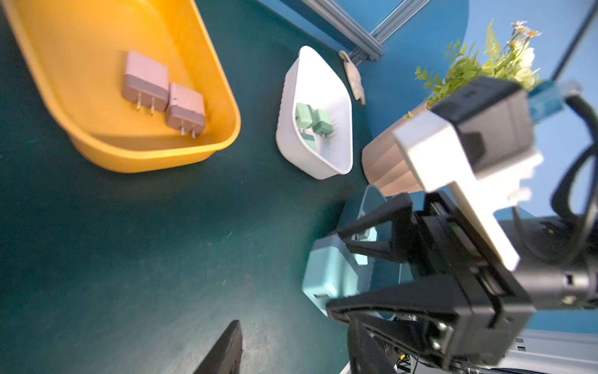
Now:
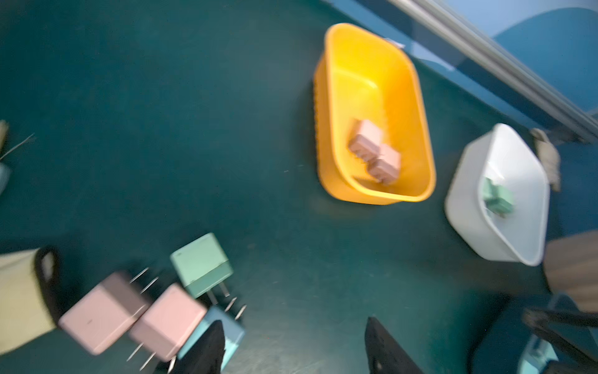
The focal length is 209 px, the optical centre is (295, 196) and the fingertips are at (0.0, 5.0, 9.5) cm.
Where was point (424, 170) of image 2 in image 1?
[229, 108]
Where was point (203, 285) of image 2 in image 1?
out of view
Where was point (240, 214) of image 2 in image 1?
out of view
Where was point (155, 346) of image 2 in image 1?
out of view
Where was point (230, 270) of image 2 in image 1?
out of view
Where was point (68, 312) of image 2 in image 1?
out of view
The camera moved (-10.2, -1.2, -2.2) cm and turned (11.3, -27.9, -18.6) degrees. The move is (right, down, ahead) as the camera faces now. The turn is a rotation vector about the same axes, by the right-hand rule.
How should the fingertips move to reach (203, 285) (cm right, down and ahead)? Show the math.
Same point in image 1: out of view, so can't triangulate
Estimated depth ≈ 19.5 cm
Right of the camera ≈ -8.6 cm
Down from the camera ≈ 7.7 cm
From the fingertips = (right, down, depth) − fingertips = (-8.6, 7.7, 19.5) − (0.0, 5.0, 9.5) = (-8.6, 2.7, 10.0) cm
Would closing now pinch that exact spot? no
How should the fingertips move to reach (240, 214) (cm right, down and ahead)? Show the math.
Same point in image 1: out of view, so can't triangulate
Estimated depth ≈ 24.5 cm
Right of the camera ≈ -6.5 cm
Down from the camera ≈ 1.9 cm
From the fingertips = (right, down, depth) − fingertips = (-6.5, 1.9, 24.5) − (0.0, 5.0, 9.5) = (-6.5, -3.1, 15.0) cm
Would closing now pinch that exact spot? no
